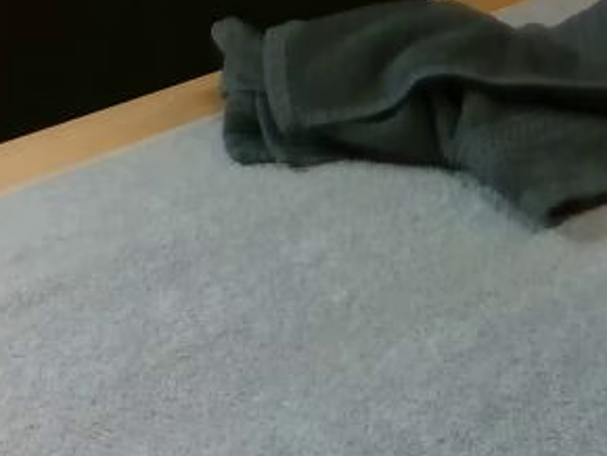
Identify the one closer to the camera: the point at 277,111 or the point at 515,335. The point at 515,335.
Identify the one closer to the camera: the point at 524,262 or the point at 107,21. The point at 524,262.
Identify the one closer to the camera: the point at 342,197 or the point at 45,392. The point at 45,392.
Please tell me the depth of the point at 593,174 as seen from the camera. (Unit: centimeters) 66.3 centimetres.
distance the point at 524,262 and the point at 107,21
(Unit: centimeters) 73.5 centimetres.
